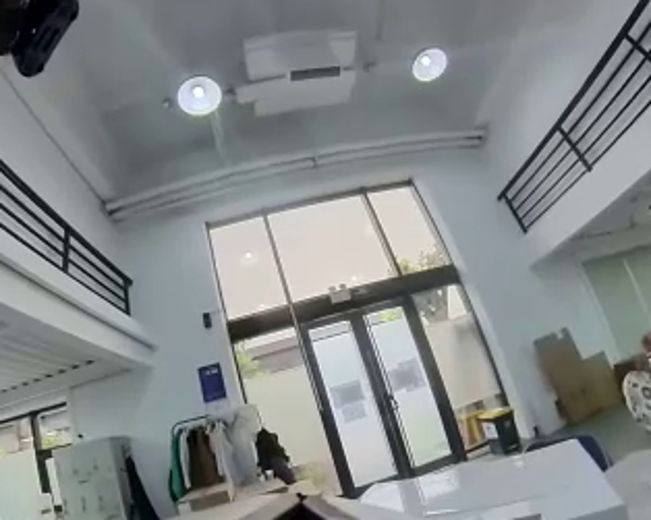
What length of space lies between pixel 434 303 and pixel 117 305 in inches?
164.59

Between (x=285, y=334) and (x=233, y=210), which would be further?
(x=233, y=210)

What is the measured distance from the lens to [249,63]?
3.44m

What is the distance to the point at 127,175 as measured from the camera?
4.32 metres

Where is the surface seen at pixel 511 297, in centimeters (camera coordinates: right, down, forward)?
(257.4, 40.9, 403.8)

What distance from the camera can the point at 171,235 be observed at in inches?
170.05

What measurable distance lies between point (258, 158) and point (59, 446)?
488.0 cm

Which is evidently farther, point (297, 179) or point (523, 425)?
point (297, 179)

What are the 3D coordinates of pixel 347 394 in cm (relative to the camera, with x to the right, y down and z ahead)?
(28.3, 163.4, 358.6)

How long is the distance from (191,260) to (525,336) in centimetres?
464.0

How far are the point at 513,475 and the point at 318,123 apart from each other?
16.467 feet

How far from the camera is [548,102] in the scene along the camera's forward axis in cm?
359.2

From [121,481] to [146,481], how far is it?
31.2cm

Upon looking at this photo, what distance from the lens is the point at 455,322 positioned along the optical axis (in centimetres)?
414.3

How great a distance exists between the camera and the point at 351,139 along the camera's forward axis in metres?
4.85

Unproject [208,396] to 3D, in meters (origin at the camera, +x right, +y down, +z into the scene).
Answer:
(-1.380, 1.545, 3.248)

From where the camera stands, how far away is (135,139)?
3.95 m

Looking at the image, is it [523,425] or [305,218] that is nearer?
[523,425]

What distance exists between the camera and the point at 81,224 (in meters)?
3.18

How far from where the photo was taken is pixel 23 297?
1762 millimetres

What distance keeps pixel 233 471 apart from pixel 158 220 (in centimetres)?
366.7
